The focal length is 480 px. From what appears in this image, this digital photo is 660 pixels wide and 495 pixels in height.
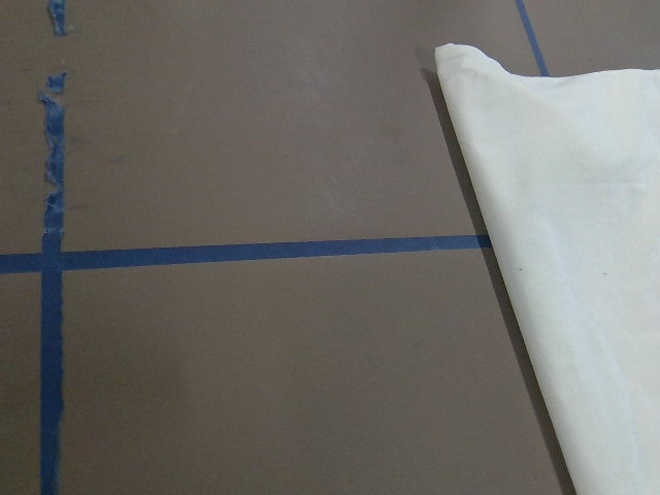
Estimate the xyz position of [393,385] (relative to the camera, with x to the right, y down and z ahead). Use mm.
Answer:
(38, 81, 288)

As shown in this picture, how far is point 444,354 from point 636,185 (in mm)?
269

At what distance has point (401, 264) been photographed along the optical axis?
31.8 cm

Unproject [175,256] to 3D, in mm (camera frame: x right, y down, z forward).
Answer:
(-87, 3, 269)

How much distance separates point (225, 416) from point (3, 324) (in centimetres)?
11.6

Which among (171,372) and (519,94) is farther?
(519,94)

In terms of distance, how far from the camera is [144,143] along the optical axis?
285mm

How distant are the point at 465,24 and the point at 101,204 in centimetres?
34.3

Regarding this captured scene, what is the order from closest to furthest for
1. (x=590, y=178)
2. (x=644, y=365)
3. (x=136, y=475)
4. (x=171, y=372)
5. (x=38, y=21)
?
1. (x=136, y=475)
2. (x=171, y=372)
3. (x=38, y=21)
4. (x=644, y=365)
5. (x=590, y=178)

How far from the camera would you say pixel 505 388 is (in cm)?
31.4

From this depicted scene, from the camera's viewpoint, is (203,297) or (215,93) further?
(215,93)

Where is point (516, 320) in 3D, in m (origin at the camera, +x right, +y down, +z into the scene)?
(0.129, 0.049, 0.334)

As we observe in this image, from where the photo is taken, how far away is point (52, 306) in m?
0.239

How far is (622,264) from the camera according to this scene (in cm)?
38.5

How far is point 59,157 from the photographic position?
0.265 metres

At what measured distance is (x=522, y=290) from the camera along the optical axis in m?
0.335

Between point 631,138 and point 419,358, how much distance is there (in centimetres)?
32.8

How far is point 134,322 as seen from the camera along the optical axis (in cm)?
25.0

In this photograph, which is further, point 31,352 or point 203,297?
point 203,297

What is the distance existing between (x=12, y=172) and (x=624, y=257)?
0.432 metres

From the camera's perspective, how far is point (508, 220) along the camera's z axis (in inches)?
14.11

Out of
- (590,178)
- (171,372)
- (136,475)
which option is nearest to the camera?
(136,475)

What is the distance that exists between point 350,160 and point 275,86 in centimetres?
7.2
